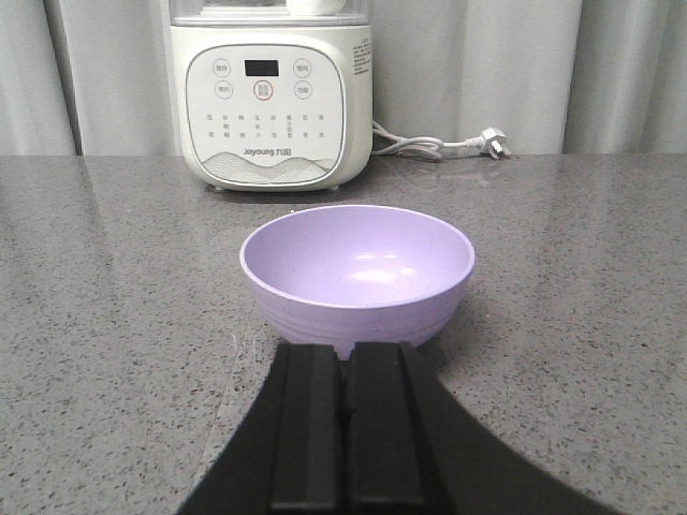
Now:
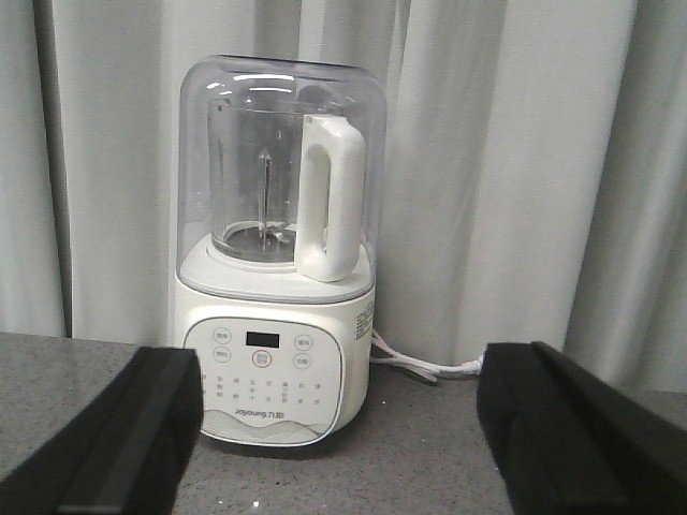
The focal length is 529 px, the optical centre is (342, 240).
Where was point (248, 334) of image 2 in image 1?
[247, 63]
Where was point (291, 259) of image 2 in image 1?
[283, 4]
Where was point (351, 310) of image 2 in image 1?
[347, 38]
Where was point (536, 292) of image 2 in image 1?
[536, 58]
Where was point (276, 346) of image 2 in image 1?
[276, 74]
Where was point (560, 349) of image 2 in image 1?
[563, 117]
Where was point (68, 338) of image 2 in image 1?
[78, 156]
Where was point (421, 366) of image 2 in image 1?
[424, 143]
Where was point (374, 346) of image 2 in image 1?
[377, 135]
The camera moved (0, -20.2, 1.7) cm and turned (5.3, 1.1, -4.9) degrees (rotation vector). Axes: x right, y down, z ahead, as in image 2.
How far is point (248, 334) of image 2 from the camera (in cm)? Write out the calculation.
Same point in image 1: (247, 63)
Lens distortion: small
Without the rotation = (247, 63) rotated by (-5.3, -1.1, 4.9) degrees = (252, 108)
Disparity in y = 108 − 334 = -226 px
Pixels from centre = 108 − 240 = -132 px
Depth = (focal length × move down − pixels from centre × move ahead) / disparity = (529 × (-20.2) − (-132) × 1.7) / (-226) = (-10685.8 − (-224.4)) / (-226) = -10461.4 / (-226) = 46.3 cm
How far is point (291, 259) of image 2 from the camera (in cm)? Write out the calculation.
Same point in image 1: (283, 4)
Lens distortion: small
Without the rotation = (283, 4) rotated by (-5.3, -1.1, 4.9) degrees = (293, 56)
Disparity in y = 56 − 259 = -203 px
Pixels from centre = 56 − 240 = -184 px
Depth = (focal length × move down − pixels from centre × move ahead) / disparity = (529 × (-20.2) − (-184) × 1.7) / (-203) = (-10685.8 − (-312.8)) / (-203) = -10373 / (-203) = 51.1 cm
